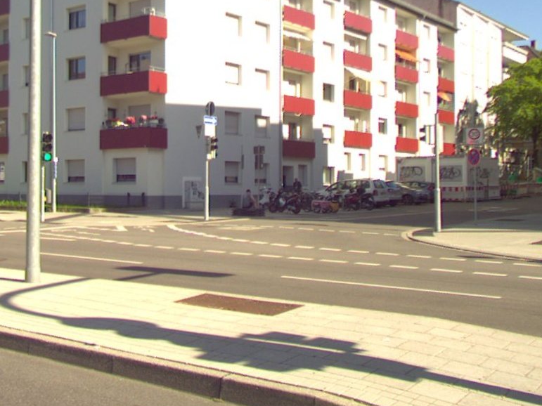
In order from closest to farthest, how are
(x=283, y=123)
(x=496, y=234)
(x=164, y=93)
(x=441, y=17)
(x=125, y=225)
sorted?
(x=496, y=234), (x=125, y=225), (x=164, y=93), (x=283, y=123), (x=441, y=17)

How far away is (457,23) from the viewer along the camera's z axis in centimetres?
6762

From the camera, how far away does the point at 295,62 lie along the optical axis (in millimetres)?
45236

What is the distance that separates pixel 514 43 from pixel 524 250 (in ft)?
234

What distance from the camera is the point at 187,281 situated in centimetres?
1061

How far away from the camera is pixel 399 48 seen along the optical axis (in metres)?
58.5

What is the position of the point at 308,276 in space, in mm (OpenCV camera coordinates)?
(579, 1159, 11878)

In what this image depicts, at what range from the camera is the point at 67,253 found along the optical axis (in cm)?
1560

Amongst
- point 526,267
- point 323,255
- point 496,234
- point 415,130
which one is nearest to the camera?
point 526,267

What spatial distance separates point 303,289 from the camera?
1010cm

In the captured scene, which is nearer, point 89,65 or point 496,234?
point 496,234

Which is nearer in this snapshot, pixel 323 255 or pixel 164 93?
pixel 323 255

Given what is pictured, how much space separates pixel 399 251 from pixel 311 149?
2905cm

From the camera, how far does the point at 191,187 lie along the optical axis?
119ft

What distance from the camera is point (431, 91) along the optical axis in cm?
6281

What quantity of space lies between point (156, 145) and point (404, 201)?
55.9ft

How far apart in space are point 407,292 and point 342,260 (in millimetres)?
5424

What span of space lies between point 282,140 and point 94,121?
12.8 metres

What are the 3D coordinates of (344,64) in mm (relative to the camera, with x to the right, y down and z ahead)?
(4947, -9368, 50329)

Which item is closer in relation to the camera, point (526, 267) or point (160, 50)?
point (526, 267)

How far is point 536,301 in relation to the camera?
9.57m

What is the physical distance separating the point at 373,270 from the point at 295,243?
6393 millimetres

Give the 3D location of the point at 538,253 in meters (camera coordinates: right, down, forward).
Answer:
(5.94, 1.08, 17.56)
